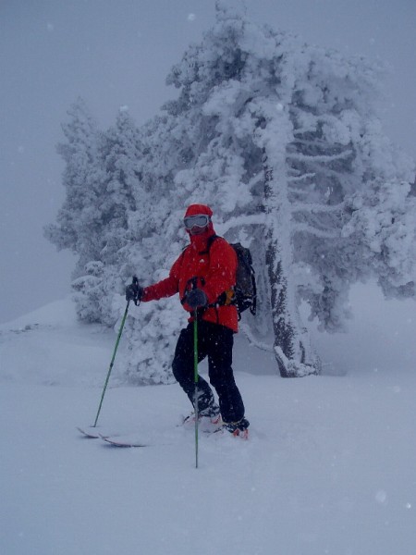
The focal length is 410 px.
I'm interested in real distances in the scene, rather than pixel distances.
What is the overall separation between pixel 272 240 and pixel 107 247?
1206 centimetres

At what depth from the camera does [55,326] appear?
21.6 metres

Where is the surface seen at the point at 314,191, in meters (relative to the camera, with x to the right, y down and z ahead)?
(2.97, -2.38, 11.42)

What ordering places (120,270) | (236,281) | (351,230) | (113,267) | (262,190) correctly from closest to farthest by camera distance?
(236,281), (351,230), (262,190), (120,270), (113,267)

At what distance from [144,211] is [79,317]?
922cm

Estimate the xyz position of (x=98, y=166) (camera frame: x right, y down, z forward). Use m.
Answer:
(-5.62, -5.71, 21.06)

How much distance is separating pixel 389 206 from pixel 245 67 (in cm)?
466

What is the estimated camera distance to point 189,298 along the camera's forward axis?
12.7 feet

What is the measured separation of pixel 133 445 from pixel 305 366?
6493 mm

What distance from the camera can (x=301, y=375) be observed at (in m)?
9.43

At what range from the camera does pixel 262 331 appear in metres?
13.2

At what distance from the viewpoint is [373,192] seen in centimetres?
955

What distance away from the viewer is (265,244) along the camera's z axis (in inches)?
404

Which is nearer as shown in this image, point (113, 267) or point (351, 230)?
point (351, 230)

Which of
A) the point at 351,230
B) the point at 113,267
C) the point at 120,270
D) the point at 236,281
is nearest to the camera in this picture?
the point at 236,281

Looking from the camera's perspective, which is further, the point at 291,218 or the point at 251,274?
the point at 291,218

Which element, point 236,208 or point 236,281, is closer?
point 236,281

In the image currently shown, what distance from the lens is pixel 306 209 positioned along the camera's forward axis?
10.3 metres

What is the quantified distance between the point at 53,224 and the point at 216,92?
55.2ft

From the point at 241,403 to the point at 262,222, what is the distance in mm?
6459

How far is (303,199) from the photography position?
11383mm

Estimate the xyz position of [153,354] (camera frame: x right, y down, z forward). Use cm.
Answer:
(-142, 203, 1081)

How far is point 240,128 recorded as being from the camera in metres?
9.58
